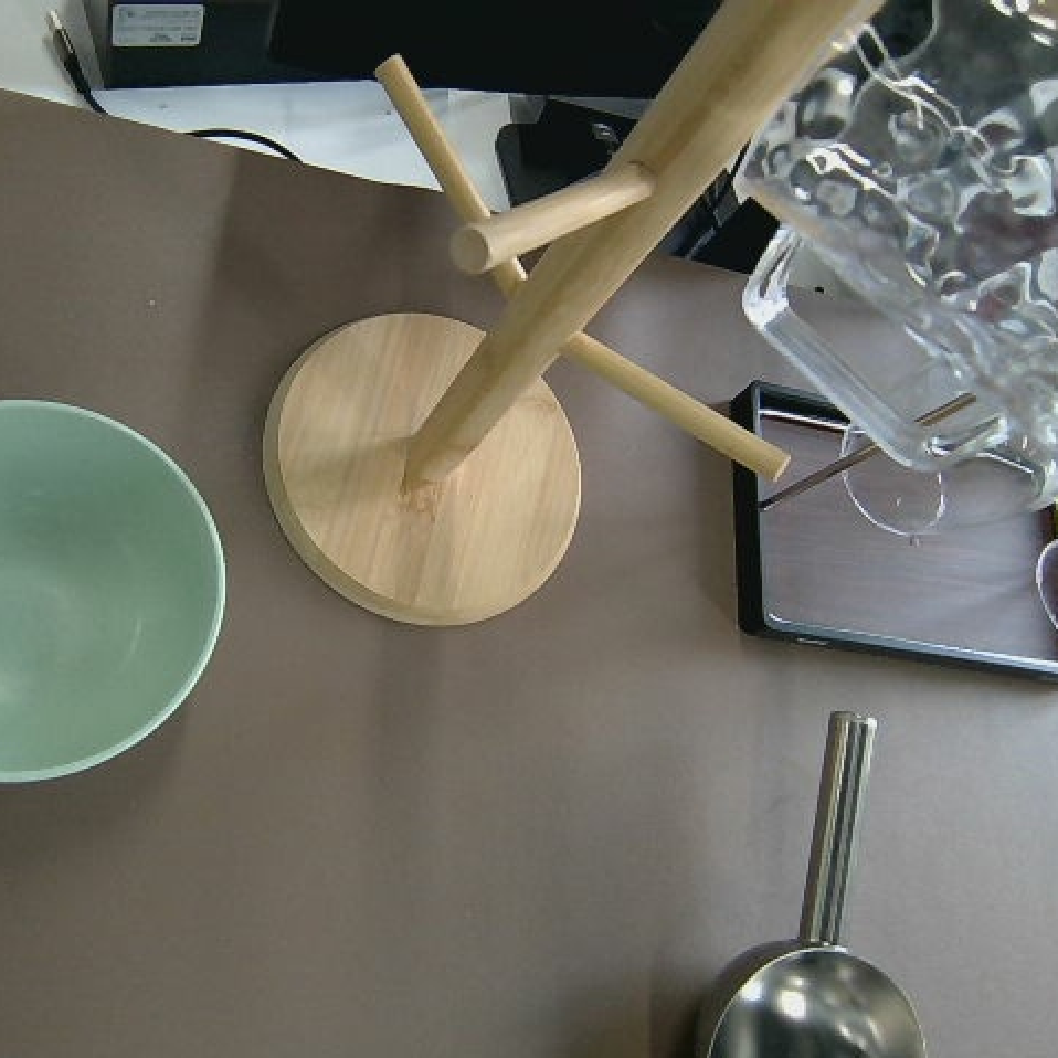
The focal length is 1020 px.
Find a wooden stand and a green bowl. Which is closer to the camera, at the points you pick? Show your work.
Wooden stand: at (422, 475), depth ≈ 44.4 cm
Green bowl: at (16, 568), depth ≈ 38.8 cm
Compare the depths: 38.8 < 44.4
Closer: green bowl
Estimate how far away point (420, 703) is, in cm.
43.2
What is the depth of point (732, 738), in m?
0.471
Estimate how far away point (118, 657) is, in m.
0.383
